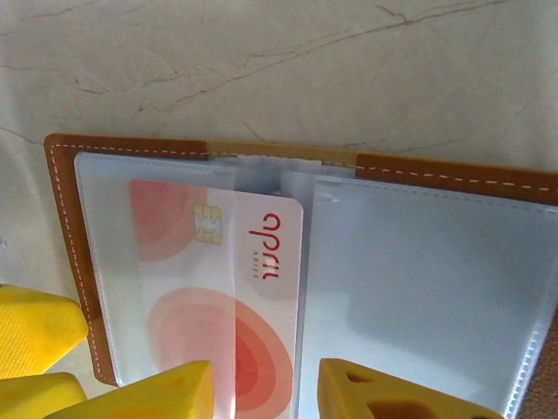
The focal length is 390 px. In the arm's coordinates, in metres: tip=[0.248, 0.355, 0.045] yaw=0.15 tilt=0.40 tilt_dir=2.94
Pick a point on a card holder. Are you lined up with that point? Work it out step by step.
Card holder: at (543, 418)
Where the gripper would land: (290, 335)
Error right in the picture ≈ 0.063 m
Error up in the picture ≈ -0.007 m
Picture right, in the arm's axes = (cos(yaw), sin(yaw)) = (cos(0.15), sin(0.15)) = (0.989, 0.149)
Picture up, in the arm's axes = (-sin(yaw), cos(yaw)) = (-0.149, 0.989)
Move = error right * picture right + error up * picture up = 0.063 * (0.989, 0.149) + (-0.007) * (-0.149, 0.989) = (0.063, 0.002) m
Target = tip + move = (0.248, 0.355) + (0.063, 0.002) = (0.311, 0.357) m
Length of the move = sqrt(0.063^2 + 0.002^2) = 0.063 m
Lined up (within 0.02 m)? 0.063 >= 0.02, so no
